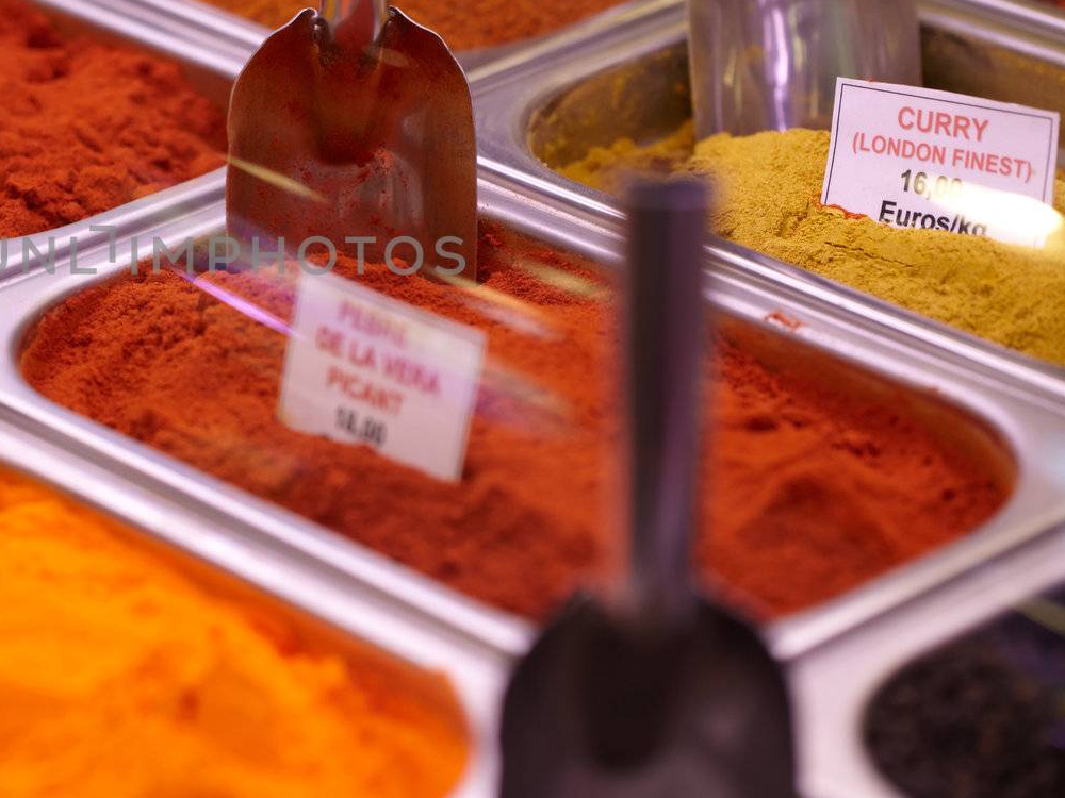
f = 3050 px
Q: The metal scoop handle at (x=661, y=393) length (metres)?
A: 0.108 meters
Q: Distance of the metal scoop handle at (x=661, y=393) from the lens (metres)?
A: 0.746 meters
